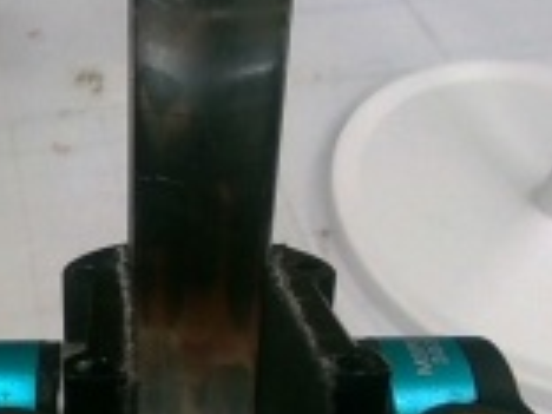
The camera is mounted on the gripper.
> quick q: the spot at pixel (x=263, y=391) farther from cam than the spot at pixel (x=316, y=168)? (yes/no)
No.
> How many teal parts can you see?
There are two teal parts.
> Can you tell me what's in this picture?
A dark, shiny flat bar rises from a black mount with teal parts on either side, over a pale surface with a round white object on the right.
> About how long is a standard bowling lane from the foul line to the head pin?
It is 60 feet, or about 18.3 metres.
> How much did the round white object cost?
I can't tell that from a photo.
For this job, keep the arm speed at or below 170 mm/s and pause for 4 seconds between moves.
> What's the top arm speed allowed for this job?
170 mm/s.
